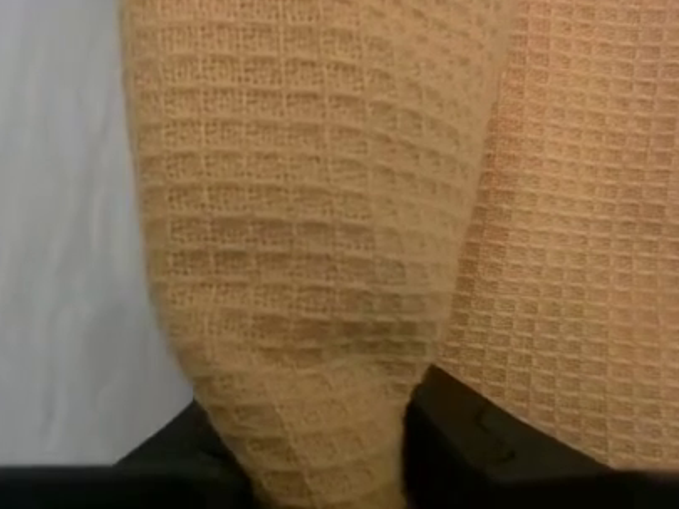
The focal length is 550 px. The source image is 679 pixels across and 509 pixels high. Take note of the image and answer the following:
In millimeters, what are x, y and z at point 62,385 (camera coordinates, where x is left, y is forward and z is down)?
(59, 108, 28)

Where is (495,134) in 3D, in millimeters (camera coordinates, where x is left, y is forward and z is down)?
(-29, 107, -23)

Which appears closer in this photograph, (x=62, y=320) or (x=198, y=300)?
(x=198, y=300)

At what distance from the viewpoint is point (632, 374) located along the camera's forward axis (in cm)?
10.6

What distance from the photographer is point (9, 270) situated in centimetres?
10.8

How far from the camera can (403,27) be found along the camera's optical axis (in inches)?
2.81

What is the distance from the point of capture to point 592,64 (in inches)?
4.23

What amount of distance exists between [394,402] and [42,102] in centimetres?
9.4

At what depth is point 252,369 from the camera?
2.46 inches

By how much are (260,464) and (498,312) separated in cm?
5.9

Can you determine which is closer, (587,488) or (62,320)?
(587,488)

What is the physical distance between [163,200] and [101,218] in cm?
5.6

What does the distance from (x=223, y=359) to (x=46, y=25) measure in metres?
0.091

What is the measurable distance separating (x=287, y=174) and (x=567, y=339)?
6.8cm

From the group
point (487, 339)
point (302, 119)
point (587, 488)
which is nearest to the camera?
point (587, 488)

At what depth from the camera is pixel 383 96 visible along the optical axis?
0.070 meters

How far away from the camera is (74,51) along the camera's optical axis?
0.358ft

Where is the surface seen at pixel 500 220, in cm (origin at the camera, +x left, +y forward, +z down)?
(-3.0, 10.7, -0.6)

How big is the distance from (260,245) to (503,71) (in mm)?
68

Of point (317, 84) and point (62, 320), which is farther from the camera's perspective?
point (62, 320)

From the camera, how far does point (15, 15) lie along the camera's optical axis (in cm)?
10.8

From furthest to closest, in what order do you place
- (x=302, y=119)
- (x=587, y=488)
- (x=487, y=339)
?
1. (x=487, y=339)
2. (x=302, y=119)
3. (x=587, y=488)

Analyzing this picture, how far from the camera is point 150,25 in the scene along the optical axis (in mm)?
61
